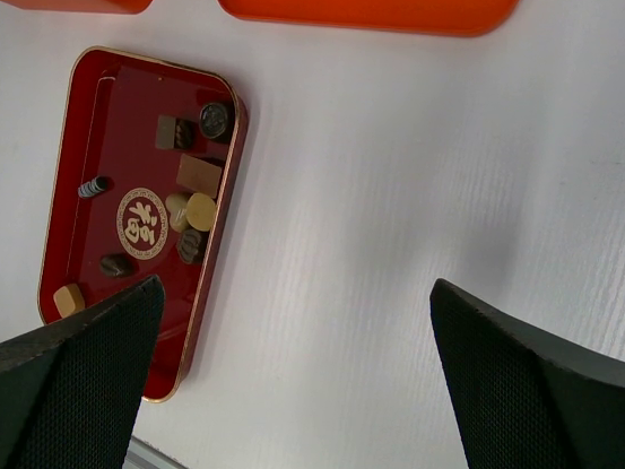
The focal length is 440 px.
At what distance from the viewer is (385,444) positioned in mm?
264

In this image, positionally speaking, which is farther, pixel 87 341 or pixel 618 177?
pixel 618 177

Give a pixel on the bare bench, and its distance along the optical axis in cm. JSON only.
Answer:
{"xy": [392, 191], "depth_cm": 25.2}

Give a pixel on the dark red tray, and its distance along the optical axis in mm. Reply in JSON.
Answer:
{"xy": [121, 101], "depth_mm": 340}

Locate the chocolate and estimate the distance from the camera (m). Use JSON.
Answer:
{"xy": [191, 209], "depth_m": 0.293}

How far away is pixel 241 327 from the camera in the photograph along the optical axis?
1.002 ft

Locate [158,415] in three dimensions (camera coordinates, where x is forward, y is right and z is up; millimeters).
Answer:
(348, -123, -144)

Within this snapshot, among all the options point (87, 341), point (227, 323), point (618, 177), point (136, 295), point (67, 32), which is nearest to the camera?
point (87, 341)

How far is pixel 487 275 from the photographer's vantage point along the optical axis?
23.2 cm

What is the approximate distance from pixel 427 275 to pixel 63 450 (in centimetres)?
19.7

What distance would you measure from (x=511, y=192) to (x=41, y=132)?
389mm

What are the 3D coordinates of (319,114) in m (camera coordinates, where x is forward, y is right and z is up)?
(0.268, 0.004, 0.073)

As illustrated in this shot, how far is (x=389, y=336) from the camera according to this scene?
0.259 m

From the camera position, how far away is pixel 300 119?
275 mm

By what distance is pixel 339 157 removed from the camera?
265 millimetres

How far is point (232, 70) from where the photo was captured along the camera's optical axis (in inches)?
11.59

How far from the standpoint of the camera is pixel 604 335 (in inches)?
8.31

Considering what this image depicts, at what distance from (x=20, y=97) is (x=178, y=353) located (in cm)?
28.2

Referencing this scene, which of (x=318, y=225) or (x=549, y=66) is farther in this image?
(x=318, y=225)

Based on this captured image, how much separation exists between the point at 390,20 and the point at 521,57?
0.072 metres
